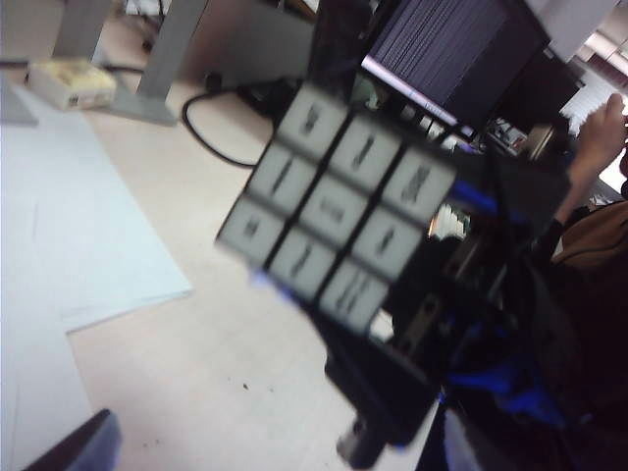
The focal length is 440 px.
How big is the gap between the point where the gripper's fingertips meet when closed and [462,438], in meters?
0.04

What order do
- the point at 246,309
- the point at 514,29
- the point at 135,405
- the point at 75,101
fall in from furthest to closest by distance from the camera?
1. the point at 514,29
2. the point at 75,101
3. the point at 246,309
4. the point at 135,405

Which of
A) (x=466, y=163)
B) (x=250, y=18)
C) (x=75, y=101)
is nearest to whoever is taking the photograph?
(x=466, y=163)

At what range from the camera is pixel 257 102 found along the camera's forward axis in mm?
841

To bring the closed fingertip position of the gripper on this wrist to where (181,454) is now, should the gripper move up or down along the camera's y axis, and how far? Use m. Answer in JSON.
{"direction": "down", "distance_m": 0.103}

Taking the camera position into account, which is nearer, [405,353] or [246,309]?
[405,353]

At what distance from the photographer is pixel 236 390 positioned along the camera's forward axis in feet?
1.15

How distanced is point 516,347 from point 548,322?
2.8 cm

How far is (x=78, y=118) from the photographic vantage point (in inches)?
19.61

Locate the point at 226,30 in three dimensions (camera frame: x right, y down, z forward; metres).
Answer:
(-0.158, -0.338, 0.735)

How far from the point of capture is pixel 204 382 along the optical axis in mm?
339

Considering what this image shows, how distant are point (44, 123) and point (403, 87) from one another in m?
0.93

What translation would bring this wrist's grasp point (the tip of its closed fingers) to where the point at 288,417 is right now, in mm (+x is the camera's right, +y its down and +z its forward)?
(-18, 107, 263)

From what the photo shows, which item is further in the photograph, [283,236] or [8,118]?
[8,118]

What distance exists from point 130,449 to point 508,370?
0.22 meters

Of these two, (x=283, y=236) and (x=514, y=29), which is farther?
(x=514, y=29)

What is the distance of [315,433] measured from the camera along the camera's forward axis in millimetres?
361

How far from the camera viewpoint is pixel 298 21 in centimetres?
84.4

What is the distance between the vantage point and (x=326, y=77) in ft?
2.63

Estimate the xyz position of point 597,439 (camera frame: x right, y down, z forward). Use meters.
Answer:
(0.147, 0.108, 0.238)

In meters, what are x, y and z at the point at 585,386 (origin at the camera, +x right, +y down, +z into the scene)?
(0.134, 0.076, 0.229)

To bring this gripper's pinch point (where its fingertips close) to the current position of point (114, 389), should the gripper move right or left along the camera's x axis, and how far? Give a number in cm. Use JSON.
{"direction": "left", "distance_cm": 12.8}

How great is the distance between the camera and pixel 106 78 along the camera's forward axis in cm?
53.2

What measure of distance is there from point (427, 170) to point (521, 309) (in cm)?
9.4

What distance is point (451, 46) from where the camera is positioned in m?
1.12

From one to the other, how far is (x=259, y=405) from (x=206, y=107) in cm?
52.6

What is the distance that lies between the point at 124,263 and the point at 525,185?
0.32m
